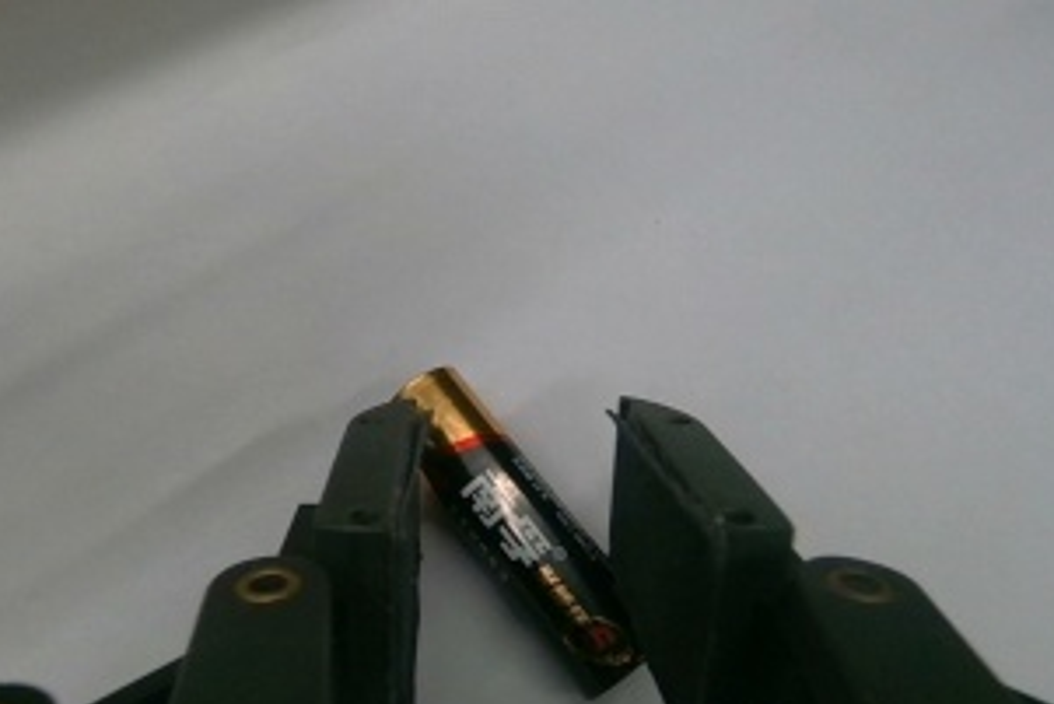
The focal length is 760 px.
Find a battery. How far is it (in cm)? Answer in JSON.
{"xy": [527, 537], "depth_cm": 10.7}
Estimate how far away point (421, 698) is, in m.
0.104
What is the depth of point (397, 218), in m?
0.138
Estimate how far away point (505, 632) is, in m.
0.109
